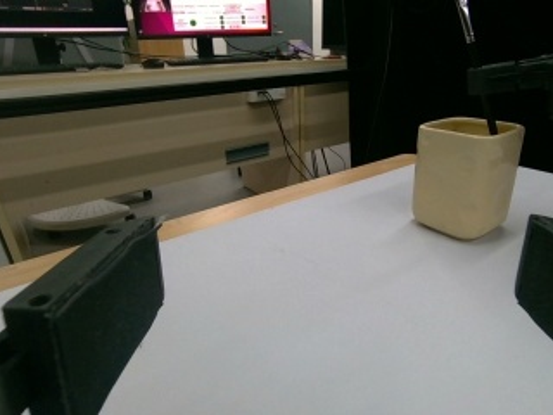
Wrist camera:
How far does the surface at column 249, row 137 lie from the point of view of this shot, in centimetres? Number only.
158.6
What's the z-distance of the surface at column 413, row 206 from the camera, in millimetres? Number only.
403
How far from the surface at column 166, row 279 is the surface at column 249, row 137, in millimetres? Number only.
1292
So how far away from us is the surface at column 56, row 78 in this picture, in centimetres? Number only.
113.5
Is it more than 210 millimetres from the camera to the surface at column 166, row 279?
Yes
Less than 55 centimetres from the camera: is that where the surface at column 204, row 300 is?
Yes
